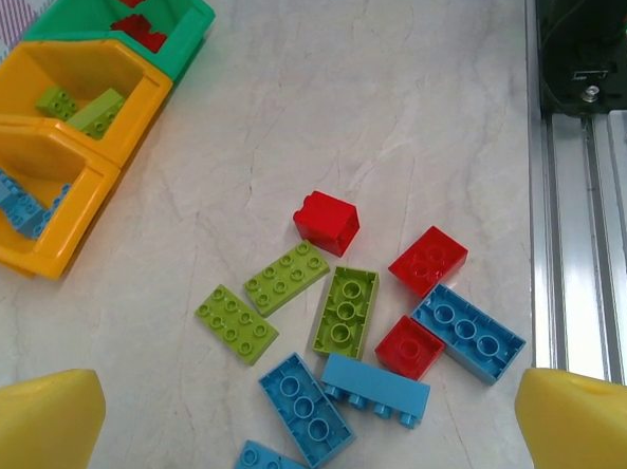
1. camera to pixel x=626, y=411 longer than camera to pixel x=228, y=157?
No.
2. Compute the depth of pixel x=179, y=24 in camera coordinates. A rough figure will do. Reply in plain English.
That's 19 in.
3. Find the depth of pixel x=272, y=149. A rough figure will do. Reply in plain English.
Close to 16 in.
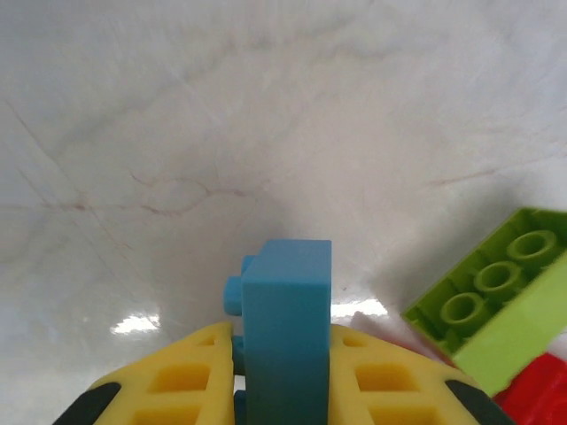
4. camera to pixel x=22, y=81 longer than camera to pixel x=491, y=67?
No.
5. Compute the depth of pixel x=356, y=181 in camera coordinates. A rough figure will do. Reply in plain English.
That's 5 in.
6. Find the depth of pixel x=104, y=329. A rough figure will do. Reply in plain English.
Close to 4 in.
